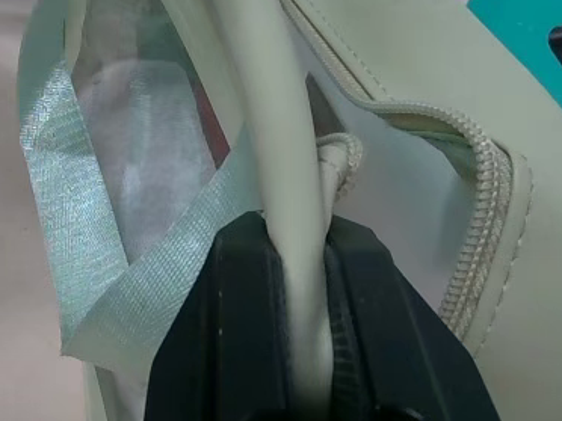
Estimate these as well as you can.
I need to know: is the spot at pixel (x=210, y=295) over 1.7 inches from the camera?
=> yes
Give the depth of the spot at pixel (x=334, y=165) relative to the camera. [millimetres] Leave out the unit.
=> 94
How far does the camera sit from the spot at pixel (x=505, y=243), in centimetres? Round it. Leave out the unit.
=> 9
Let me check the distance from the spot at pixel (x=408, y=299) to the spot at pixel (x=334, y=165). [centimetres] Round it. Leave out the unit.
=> 3
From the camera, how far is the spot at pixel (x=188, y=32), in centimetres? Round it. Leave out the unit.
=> 13
